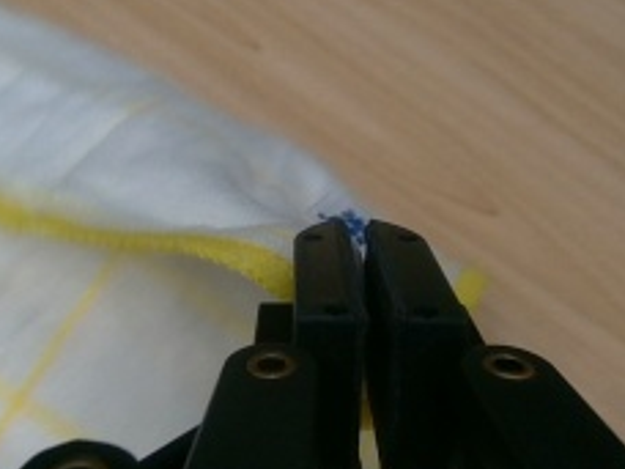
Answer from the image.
**Question:** camera to the spot at column 357, row 311 distance pls
(in centimeters)
**Answer:** I'd estimate 8.1cm.

**Question:** From where the camera sits, does the spot at column 382, row 390 lie nearer than the spot at column 253, row 23? Yes or no?
**Answer:** yes

**Question:** Is the spot at column 429, row 196 less than 15cm from the camera? Yes or no?
**Answer:** no

**Question:** How far is the spot at column 245, row 256 from where the picture was taken, in centimeters?
**Answer:** Maybe 14.0cm.

